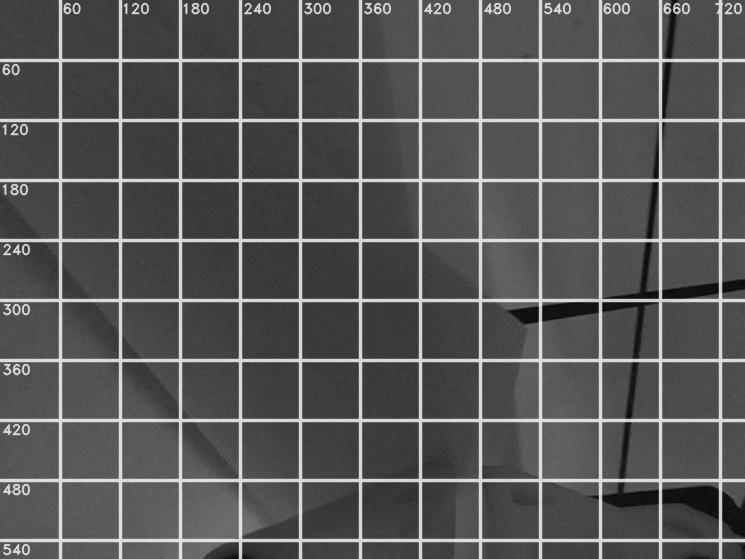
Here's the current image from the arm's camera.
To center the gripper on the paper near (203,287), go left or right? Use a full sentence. Relative to my fingers, the paper near (203,287) is on my left.
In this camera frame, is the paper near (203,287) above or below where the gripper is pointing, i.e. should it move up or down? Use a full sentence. The gripper, to aim squarely at the paper near (203,287), must move in the image up.
